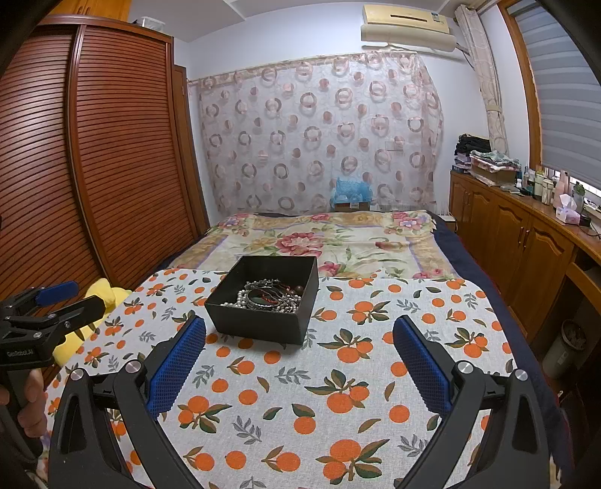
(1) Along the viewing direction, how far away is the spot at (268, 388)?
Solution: 22.5 cm.
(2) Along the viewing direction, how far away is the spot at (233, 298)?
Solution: 34.7 cm.
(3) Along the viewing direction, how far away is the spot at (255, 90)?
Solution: 174.5 cm.
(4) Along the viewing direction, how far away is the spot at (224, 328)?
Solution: 29.7 cm.
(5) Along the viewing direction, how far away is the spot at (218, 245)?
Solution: 121.1 cm.
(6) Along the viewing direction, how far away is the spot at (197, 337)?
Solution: 9.8 cm.
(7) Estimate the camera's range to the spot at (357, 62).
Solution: 147.8 cm.
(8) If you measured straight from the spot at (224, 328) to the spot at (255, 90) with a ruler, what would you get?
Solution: 219.4 cm.
